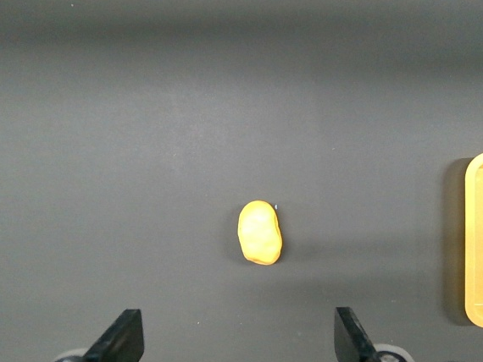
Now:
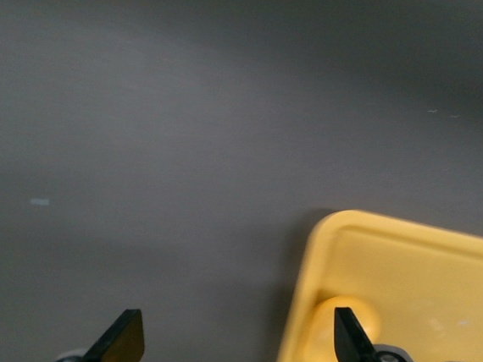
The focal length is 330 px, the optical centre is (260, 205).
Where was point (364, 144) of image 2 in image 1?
[475, 111]
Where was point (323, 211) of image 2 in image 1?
[459, 162]
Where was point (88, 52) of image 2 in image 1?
[286, 103]
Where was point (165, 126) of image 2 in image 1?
[345, 136]
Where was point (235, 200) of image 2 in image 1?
[401, 171]
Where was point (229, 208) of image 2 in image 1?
[398, 177]
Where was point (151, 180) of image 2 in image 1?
[343, 173]
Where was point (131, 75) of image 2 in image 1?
[317, 110]
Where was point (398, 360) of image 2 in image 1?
on the gripper
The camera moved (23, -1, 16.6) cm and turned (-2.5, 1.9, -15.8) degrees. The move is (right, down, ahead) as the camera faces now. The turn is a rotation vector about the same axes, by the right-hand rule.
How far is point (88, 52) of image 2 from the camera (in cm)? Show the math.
Same point in image 1: (286, 103)
Lens distortion: small
Without the rotation = (286, 103) rotated by (2.5, -1.9, 15.8) degrees = (304, 97)
Shift in x = 304 - 88 = 216 px
Pixels from centre = 304 - 260 = 44 px
Depth = (focal length * move right - pixels from centre * move ahead) / shift = (330 * 23 - 44 * 16.6) / 216 = (7590 - 730.4) / 216 = 6859.6 / 216 = 31.8 cm
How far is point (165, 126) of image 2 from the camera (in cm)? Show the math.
Same point in image 1: (345, 136)
Lens distortion: small
Without the rotation = (345, 136) rotated by (2.5, -1.9, 15.8) degrees = (352, 146)
Shift in x = 352 - 165 = 187 px
Pixels from centre = 352 - 260 = 92 px
Depth = (focal length * move right - pixels from centre * move ahead) / shift = (330 * 23 - 92 * 16.6) / 187 = (7590 - 1527.2) / 187 = 6062.8 / 187 = 32.4 cm
